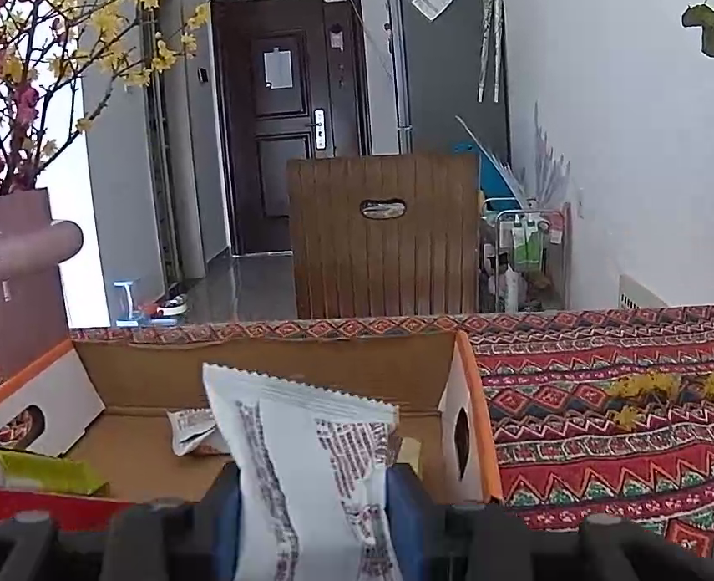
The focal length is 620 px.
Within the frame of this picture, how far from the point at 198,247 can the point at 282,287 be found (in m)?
0.62

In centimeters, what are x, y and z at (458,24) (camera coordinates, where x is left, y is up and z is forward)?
(-52.0, 132.9, 288.6)

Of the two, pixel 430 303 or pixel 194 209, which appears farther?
pixel 194 209

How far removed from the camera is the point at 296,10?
177.14 inches

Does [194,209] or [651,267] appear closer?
[651,267]

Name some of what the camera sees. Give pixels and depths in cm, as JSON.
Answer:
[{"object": "woven zigzag tablecloth", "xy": [692, 481], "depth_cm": 35.4}, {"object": "yellow-green flat wrapper", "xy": [24, 468], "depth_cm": 27.9}]

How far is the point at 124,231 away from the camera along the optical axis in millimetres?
3076

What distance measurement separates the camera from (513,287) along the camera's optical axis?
208.4 cm

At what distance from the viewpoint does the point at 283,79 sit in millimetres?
4697

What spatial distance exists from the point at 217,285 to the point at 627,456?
3867mm

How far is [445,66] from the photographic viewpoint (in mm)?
2954

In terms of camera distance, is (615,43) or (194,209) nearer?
(615,43)

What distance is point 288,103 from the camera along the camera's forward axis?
4.75m

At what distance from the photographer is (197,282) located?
407.2cm

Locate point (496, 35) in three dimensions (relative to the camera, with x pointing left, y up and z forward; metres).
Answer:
(-0.706, 1.277, 2.879)

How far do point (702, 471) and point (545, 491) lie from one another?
11.4 centimetres

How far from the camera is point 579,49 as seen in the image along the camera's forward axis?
1745mm

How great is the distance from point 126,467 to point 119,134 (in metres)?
3.00
